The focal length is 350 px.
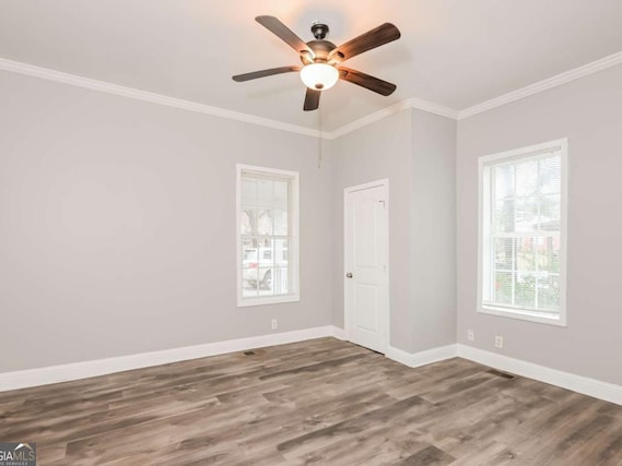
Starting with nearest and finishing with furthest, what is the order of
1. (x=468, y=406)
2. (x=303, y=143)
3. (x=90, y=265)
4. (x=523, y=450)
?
(x=523, y=450) → (x=468, y=406) → (x=90, y=265) → (x=303, y=143)

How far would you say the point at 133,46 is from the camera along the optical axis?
298 centimetres

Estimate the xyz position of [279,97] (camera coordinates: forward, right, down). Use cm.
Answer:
(399, -35, -152)

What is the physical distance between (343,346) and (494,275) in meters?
2.04

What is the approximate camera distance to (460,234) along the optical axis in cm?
427

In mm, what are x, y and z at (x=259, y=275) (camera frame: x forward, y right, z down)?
(4737, -682, 569)

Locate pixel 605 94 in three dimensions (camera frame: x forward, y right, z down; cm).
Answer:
(309, 259, -122)

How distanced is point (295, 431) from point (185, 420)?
0.86 meters

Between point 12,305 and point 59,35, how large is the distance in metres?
2.38

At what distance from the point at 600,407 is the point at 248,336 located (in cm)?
356

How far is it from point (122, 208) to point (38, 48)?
154cm

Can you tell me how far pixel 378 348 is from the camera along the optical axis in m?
4.36

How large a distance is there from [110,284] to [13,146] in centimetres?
153

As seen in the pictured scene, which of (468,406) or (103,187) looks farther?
(103,187)

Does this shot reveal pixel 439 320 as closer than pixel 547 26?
No

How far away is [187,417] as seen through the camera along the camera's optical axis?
2.76m

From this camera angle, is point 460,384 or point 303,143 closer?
point 460,384

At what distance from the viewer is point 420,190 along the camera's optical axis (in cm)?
402

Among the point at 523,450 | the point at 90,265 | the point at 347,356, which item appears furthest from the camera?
the point at 347,356

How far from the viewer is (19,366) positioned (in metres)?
3.28

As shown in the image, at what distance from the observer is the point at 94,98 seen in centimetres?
365

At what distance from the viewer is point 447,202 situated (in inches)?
167

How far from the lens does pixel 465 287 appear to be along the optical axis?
4.20m
